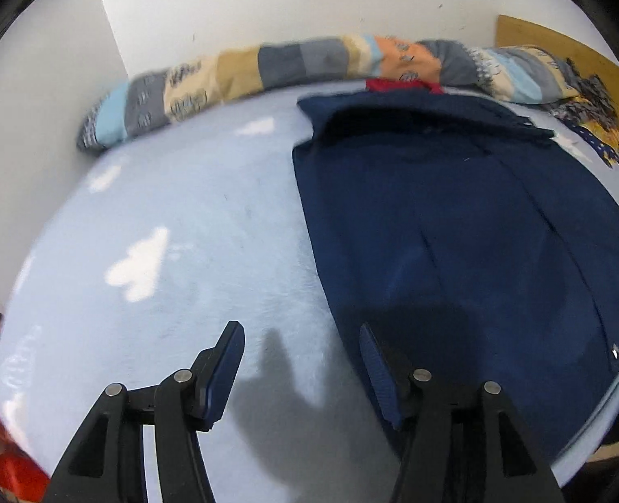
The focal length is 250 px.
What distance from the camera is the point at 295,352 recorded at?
151 mm

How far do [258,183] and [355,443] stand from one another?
0.869 ft

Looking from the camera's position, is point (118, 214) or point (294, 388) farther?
point (118, 214)

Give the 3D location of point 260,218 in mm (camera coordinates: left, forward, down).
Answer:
(47, 237, -32)

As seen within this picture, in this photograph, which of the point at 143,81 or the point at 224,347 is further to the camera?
the point at 143,81

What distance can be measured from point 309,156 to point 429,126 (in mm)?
186

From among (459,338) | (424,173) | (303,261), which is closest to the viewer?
(459,338)

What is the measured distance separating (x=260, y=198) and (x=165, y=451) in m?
0.244

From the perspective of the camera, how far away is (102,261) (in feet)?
0.795

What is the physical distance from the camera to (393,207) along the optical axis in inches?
8.19

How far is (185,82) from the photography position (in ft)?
1.603

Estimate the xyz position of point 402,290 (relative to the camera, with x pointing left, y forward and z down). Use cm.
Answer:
(-6.2, 15.6, 2.5)

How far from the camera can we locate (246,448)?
11.3cm

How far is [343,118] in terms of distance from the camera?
0.271 m

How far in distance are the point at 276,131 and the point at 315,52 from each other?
32.2 centimetres

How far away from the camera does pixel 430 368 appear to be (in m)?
0.122

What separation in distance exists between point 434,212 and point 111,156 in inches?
32.36

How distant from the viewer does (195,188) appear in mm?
297

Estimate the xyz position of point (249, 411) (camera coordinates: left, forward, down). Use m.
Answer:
(0.036, 0.129, 0.099)

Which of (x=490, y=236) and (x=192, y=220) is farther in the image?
(x=192, y=220)

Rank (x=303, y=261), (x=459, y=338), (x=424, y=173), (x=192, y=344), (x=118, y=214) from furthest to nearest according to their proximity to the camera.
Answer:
(x=118, y=214) > (x=424, y=173) > (x=303, y=261) > (x=192, y=344) > (x=459, y=338)

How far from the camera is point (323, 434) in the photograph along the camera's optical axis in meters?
0.116

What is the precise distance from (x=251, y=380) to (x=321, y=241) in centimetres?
11.4
